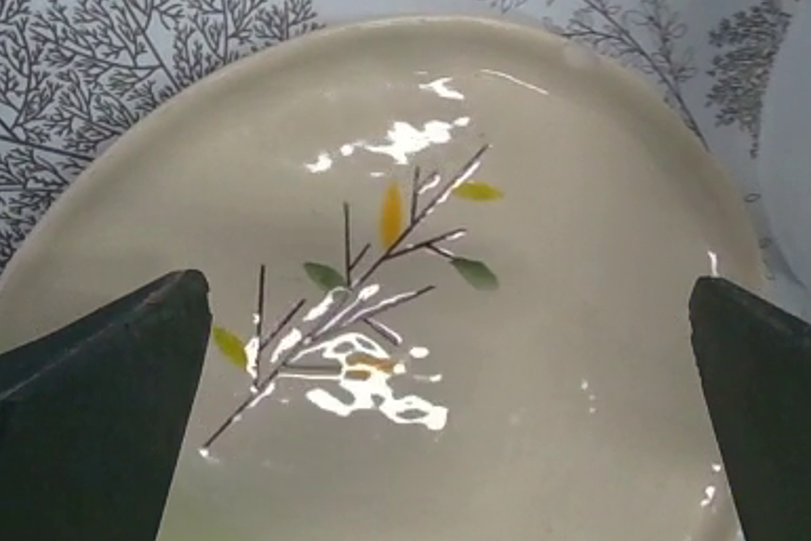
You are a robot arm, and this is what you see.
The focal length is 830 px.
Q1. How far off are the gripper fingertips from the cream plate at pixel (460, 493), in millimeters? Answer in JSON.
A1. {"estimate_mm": 92}

